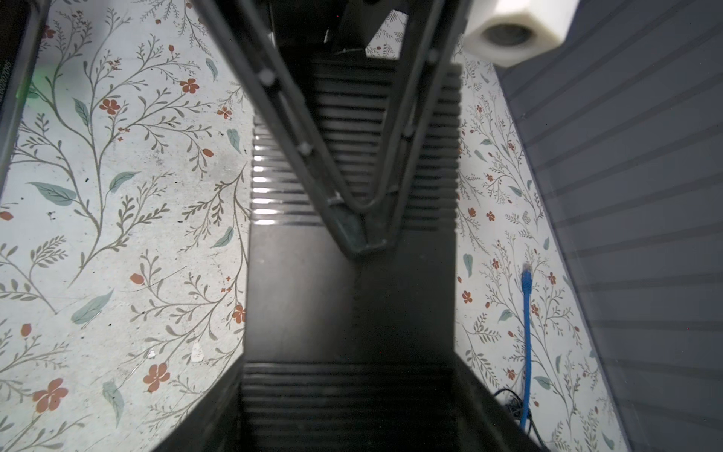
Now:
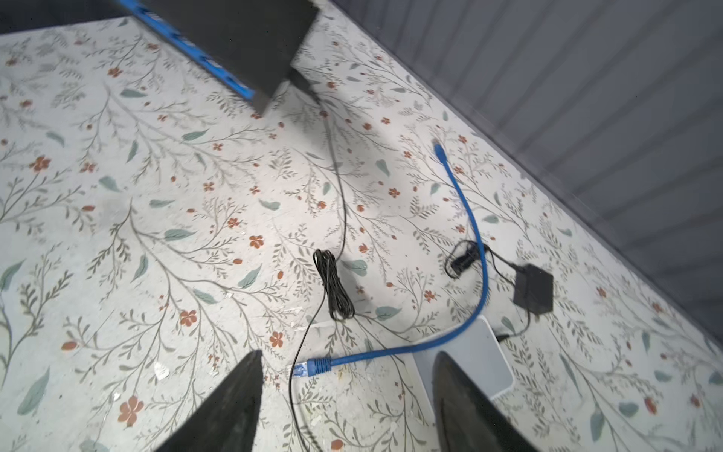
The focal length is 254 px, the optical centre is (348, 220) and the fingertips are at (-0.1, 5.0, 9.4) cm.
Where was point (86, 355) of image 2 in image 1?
[146, 297]
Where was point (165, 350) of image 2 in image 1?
[208, 334]
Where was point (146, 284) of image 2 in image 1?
[221, 257]
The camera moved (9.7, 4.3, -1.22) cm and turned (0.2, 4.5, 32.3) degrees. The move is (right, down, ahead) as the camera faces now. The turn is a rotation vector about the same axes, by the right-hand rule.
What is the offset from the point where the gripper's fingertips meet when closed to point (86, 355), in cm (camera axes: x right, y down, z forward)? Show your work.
In image 1: (146, 297)
Lens distortion: small
With the camera's turn undone = (146, 297) rotated by (-0.2, -4.5, -32.3) degrees = (191, 410)
Disparity in x = 191 - 86 = 105 px
Pixels from centre = 191 - 348 = -157 px
Depth = (focal length * move right - pixels from centre * move ahead) / disparity = (254 * 9.7 - (-157) * (-1.22)) / 105 = (2463.8 - 191.54) / 105 = 2272.26 / 105 = 21.6 cm
Right of the camera ~ -22.4 cm
Down from the camera ~ 10.8 cm
Offset = (right, down, depth) - fingertips = (-22.4, 10.8, 21.6) - (-0.1, 5.0, 9.4) = (-22.3, 5.8, 12.2) cm
Would the fingertips close on that exact spot? no
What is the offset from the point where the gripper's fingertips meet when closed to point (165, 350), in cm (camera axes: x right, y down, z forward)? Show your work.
In image 1: (208, 334)
Lens distortion: small
With the camera's turn undone = (208, 334) rotated by (-0.2, -4.5, -32.3) degrees = (269, 404)
Disparity in x = 269 - 165 = 104 px
Pixels from centre = 269 - 348 = -79 px
Depth = (focal length * move right - pixels from centre * move ahead) / disparity = (254 * 9.7 - (-79) * (-1.22)) / 104 = (2463.8 - 96.38) / 104 = 2367.42 / 104 = 22.8 cm
Right of the camera ~ -16.5 cm
Down from the camera ~ 10.9 cm
Offset = (right, down, depth) - fingertips = (-16.5, 10.9, 22.8) - (-0.1, 5.0, 9.4) = (-16.4, 5.9, 13.4) cm
Would the fingertips close on that exact spot? no
